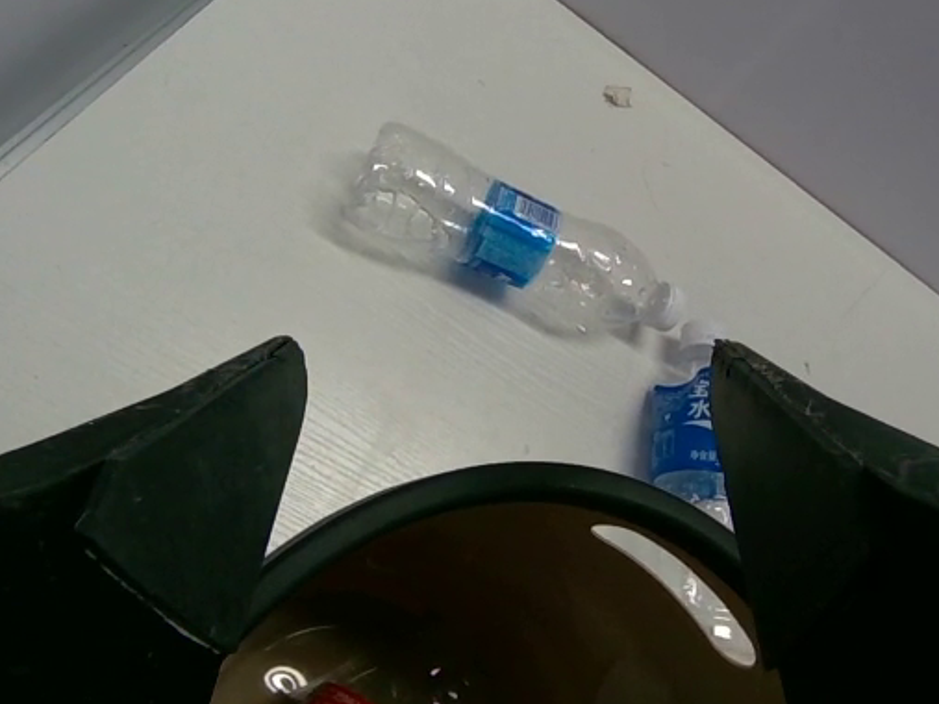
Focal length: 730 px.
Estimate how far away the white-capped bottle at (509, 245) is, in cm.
48.0
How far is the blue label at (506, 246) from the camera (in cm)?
45.1
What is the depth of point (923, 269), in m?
0.675
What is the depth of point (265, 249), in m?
0.425
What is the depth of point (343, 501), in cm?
38.9
